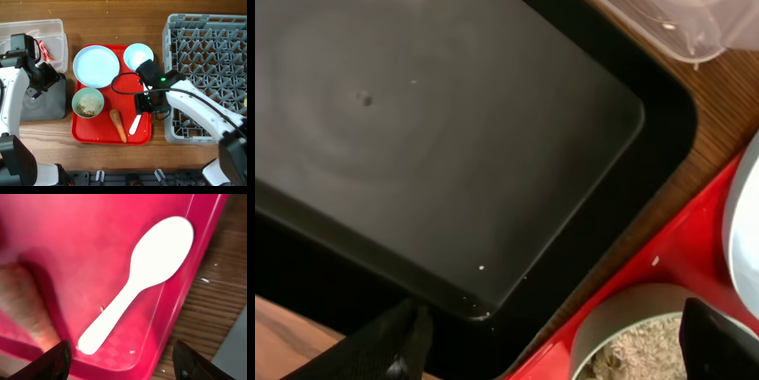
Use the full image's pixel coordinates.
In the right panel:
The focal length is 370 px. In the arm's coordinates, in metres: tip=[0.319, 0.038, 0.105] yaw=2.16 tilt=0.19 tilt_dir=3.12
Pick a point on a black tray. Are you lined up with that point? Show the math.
Black tray: pixel (396, 104)
Going straight down, the gripper lands at: (530, 184)
Gap right in the picture: about -0.067 m
Gap up in the picture: about 0.044 m
Picture right, in the arm's axes = (cos(yaw), sin(yaw)) = (cos(2.16), sin(2.16)) = (-0.556, 0.831)
Picture up, in the arm's axes = (-sin(yaw), cos(yaw)) = (-0.831, -0.556)
Move = gap right * picture right + gap up * picture up = -0.067 * (-0.556, 0.831) + 0.044 * (-0.831, -0.556) = (0.001, -0.080) m
Goal = tip + move = (0.319, 0.038) + (0.001, -0.080) = (0.320, -0.042) m
Length of the move = sqrt(0.001^2 + (-0.080)^2) = 0.080 m
Lined up (within 0.02 m)? 0.080 >= 0.02, so no
